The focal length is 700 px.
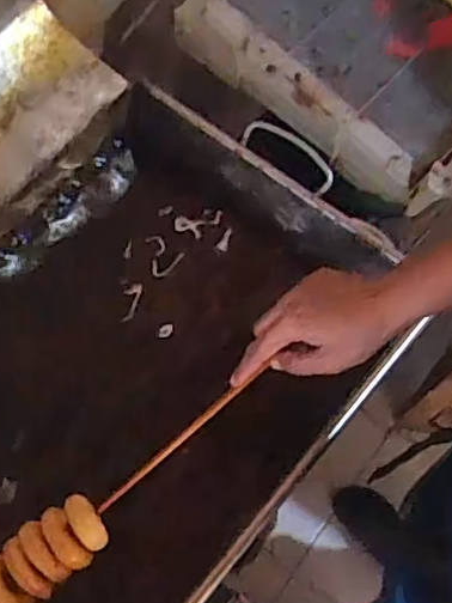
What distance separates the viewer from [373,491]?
5.213 ft

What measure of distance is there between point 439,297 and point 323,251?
0.49m

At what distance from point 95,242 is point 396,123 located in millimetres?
473

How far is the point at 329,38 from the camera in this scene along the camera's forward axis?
1123mm

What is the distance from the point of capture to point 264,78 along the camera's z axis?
96.9 centimetres

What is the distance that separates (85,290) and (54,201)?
129 millimetres

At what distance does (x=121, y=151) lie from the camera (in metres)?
0.97

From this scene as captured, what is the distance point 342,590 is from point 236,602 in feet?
2.35

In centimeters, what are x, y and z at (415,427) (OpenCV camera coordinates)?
(41.7, 29.0, 158.9)

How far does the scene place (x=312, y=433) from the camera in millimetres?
925

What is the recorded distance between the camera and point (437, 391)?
1.44m

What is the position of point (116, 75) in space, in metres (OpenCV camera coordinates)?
(-0.144, -0.282, 0.937)

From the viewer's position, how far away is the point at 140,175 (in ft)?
3.39

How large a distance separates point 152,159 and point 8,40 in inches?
9.66

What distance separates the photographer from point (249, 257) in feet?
3.57

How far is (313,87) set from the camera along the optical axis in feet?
3.13

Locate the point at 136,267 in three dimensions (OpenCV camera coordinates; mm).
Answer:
(-129, -43, 1001)

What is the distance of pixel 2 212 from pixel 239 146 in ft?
0.97
